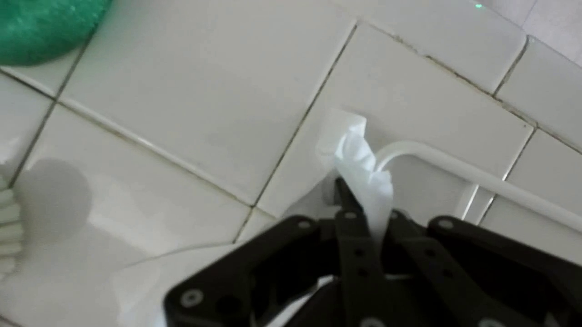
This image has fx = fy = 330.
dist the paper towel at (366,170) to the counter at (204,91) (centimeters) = 8.9
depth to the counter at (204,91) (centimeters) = 16.9
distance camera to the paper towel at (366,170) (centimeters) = 15.2
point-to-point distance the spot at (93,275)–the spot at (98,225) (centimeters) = 2.7
